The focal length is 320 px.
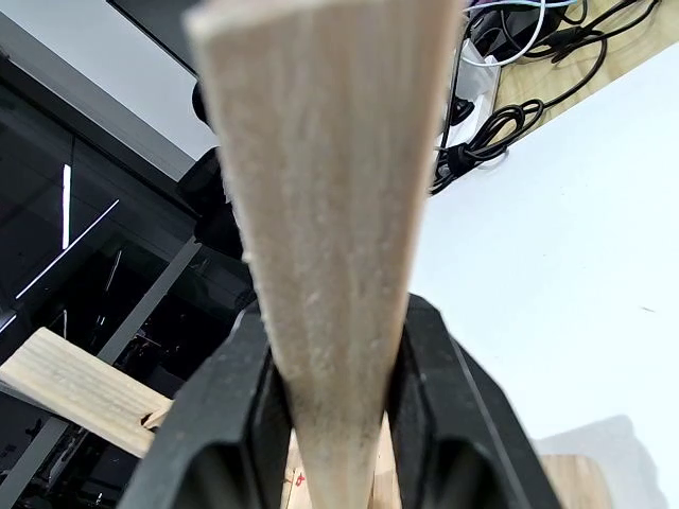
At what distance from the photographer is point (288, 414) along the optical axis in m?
0.072

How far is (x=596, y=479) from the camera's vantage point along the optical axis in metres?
0.126

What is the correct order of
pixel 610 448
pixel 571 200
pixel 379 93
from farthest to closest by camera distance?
1. pixel 571 200
2. pixel 610 448
3. pixel 379 93

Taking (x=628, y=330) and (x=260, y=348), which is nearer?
(x=260, y=348)

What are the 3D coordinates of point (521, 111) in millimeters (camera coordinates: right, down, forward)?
(197, -175, 348)

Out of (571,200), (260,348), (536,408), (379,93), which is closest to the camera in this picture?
(379,93)

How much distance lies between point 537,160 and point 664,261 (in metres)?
0.163

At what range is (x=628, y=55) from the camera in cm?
30.5

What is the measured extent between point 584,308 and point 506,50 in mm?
458

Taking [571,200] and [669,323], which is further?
[571,200]

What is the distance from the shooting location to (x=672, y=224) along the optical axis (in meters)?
0.179

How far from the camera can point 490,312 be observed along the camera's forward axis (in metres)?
0.238

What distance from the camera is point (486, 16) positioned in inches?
18.69

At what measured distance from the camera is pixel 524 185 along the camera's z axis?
0.962 ft

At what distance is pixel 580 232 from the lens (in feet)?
0.722

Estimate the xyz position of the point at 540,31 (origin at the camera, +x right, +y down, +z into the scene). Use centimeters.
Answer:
(27.4, -33.0, 43.5)

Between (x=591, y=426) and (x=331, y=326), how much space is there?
0.167m

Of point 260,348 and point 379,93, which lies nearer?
point 379,93

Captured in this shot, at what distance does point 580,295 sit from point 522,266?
0.165 feet

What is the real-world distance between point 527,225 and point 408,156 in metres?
0.261

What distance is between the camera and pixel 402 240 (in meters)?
0.050

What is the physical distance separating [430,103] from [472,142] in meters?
0.389

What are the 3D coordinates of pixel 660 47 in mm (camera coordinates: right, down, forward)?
(290, -205, 279)
